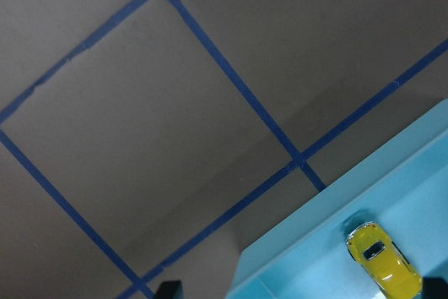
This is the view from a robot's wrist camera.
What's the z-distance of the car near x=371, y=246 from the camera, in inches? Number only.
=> 17
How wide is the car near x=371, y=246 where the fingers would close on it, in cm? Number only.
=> 4
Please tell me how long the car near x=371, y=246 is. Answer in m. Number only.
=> 0.10
